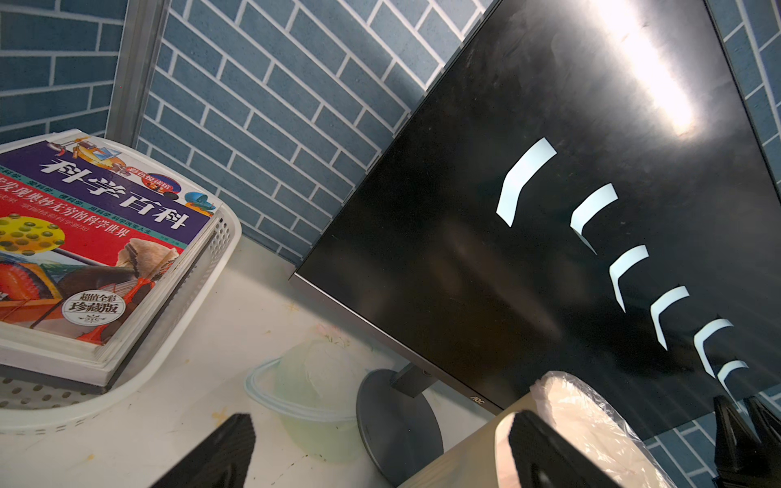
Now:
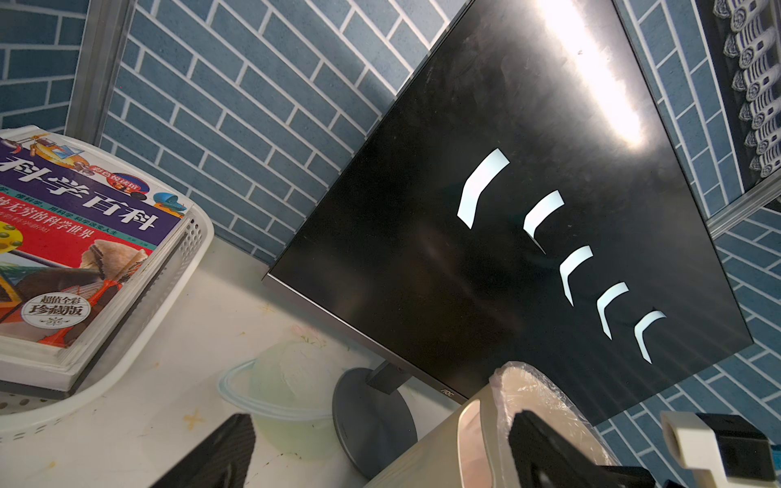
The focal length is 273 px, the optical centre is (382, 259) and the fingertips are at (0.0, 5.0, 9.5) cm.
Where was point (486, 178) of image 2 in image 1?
[528, 171]
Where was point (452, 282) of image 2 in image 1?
[484, 284]
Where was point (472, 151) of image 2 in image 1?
[514, 141]
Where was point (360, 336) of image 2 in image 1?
[384, 337]
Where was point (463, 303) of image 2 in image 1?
[497, 306]
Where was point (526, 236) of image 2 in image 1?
[573, 233]
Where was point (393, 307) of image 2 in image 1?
[421, 309]
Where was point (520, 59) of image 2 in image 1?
[574, 36]
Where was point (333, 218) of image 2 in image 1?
[361, 217]
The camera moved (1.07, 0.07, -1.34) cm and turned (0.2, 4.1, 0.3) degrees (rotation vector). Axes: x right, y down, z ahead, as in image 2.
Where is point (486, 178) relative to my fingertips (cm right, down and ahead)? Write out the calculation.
In image 1: (528, 171)
Lens distortion: small
Corrected for the turn = (528, 171) rotated by (-0.2, -4.1, -0.3) degrees = (503, 174)
Parallax in x = 503 − 486 = 17 px
Pixels from centre = 503 − 382 = 121 px
Depth = (focal length × move right − pixels from centre × move ahead) ÷ parallax = (273 × 1.07 − 121 × (-1.34)) ÷ 17 = (292.11 − (-162.14)) ÷ 17 = 454.25 ÷ 17 = 26.7 cm
Right of the camera ≈ 10.1 cm
Down from the camera ≈ -7.4 cm
Offset = (right, down, depth) − fingertips = (10.1, -7.4, 26.7) − (0.0, 5.0, 9.5) = (10.1, -12.4, 17.2) cm
Between the fingers? no
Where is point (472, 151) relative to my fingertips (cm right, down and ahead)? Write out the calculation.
In image 1: (514, 141)
Lens distortion: small
Corrected for the turn = (514, 141) rotated by (-0.2, -4.1, -0.3) degrees = (490, 145)
Parallax in x = 490 − 472 = 18 px
Pixels from centre = 490 − 382 = 108 px
Depth = (focal length × move right − pixels from centre × move ahead) ÷ parallax = (273 × 1.07 − 108 × (-1.34)) ÷ 18 = (292.11 − (-144.72)) ÷ 18 = 436.83 ÷ 18 = 24.3 cm
Right of the camera ≈ 8.0 cm
Down from the camera ≈ -9.0 cm
Offset = (right, down, depth) − fingertips = (8.0, -9.0, 24.3) − (0.0, 5.0, 9.5) = (8.0, -14.0, 14.8) cm
Between the fingers? no
